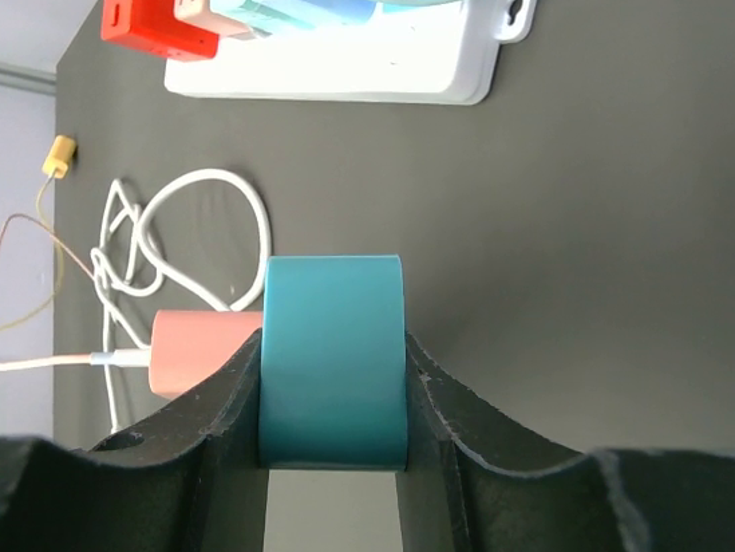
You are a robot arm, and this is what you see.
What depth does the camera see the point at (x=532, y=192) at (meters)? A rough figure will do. 0.21 m
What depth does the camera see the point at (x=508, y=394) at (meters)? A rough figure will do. 0.22 m
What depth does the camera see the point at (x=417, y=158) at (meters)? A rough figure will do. 0.26 m
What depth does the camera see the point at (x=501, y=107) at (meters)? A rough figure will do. 0.22 m
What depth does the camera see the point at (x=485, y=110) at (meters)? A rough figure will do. 0.23 m
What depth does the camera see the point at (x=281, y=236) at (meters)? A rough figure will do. 0.34 m
